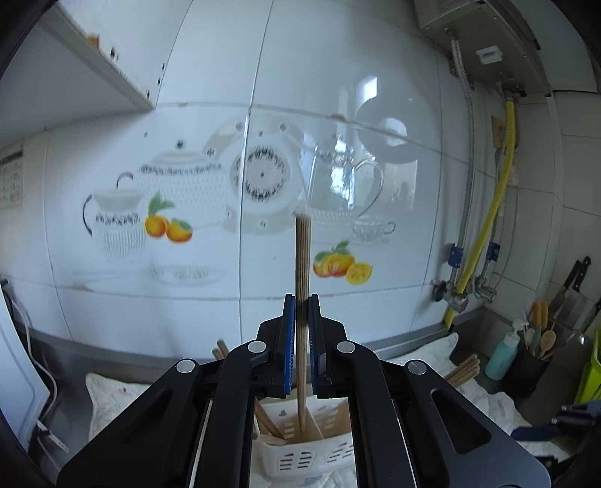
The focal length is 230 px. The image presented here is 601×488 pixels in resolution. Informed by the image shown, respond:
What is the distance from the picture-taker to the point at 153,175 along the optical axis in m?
0.229

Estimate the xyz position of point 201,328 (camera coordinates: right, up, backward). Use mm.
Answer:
(-145, -123, -292)

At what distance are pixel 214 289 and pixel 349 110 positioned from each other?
0.999ft

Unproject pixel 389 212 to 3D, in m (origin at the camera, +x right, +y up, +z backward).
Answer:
(0.133, 0.047, -0.336)

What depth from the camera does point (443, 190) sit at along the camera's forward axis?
0.362 meters

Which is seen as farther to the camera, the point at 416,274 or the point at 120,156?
the point at 416,274

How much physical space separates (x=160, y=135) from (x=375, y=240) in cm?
33.0

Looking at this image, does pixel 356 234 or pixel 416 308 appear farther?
pixel 416 308

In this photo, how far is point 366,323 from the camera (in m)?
0.377

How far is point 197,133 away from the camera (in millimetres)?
234

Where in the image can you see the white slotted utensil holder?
[301, 458]

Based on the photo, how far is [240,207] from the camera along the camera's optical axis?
272mm

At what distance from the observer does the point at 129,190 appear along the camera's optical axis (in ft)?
0.727

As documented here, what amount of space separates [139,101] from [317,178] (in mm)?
244

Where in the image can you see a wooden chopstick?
(302, 259)

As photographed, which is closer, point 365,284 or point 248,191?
point 248,191

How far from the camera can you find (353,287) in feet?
1.142

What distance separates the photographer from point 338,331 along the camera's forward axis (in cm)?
9.2

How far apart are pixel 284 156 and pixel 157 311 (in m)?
0.270

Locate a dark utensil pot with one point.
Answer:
(530, 368)
